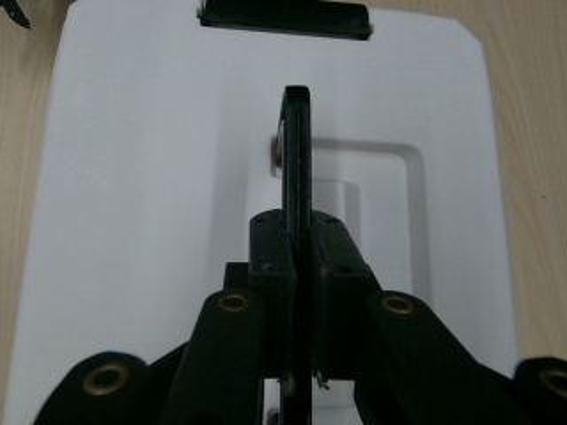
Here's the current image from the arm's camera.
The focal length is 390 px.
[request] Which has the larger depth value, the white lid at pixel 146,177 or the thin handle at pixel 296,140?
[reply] The white lid.
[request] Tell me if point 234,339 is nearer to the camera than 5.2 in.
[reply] Yes.
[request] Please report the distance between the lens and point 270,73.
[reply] About 5.8 in.
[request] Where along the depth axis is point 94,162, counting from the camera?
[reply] About 5.0 in.
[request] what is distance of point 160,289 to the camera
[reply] About 4.8 in.
